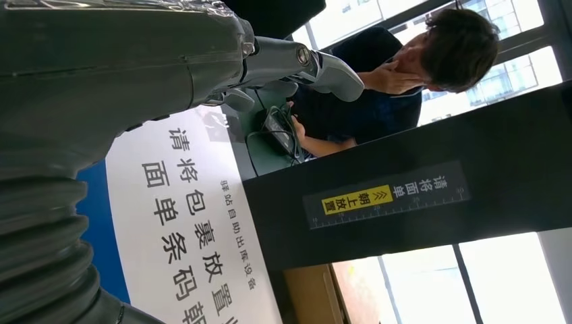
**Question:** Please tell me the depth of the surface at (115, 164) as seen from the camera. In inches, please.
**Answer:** 10.6 inches

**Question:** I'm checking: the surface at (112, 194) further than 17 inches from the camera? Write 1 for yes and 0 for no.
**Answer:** 0

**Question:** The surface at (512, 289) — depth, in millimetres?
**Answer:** 2405 millimetres

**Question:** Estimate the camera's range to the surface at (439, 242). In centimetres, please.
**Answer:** 34.2 centimetres

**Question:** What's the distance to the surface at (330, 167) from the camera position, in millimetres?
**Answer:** 389 millimetres

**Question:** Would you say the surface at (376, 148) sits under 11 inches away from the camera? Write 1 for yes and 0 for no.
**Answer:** 0

